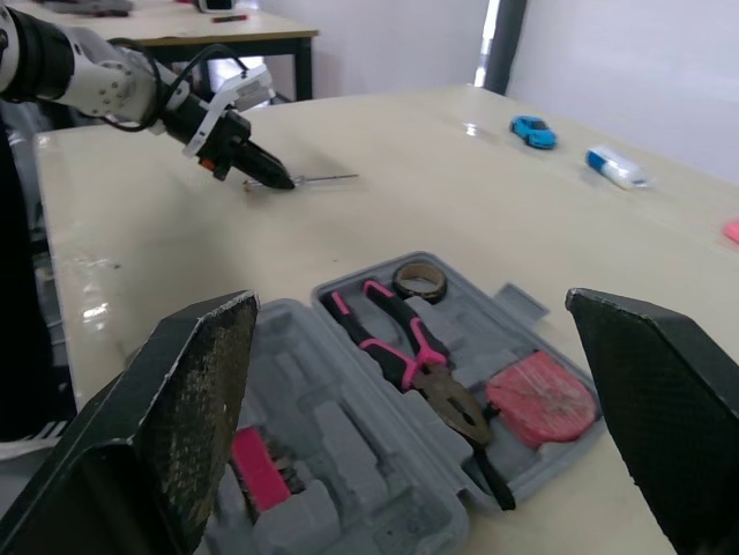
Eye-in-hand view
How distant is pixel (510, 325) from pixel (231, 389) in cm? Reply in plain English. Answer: The distance is about 27.4 cm.
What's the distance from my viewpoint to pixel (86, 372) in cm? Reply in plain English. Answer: About 30.0 cm.
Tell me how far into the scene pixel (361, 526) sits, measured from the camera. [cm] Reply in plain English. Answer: 21.8 cm.
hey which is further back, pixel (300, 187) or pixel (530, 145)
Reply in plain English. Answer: That would be pixel (530, 145).
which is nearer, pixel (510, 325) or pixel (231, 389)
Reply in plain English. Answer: It's pixel (231, 389).
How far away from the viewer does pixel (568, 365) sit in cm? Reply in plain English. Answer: That's 29.8 cm.
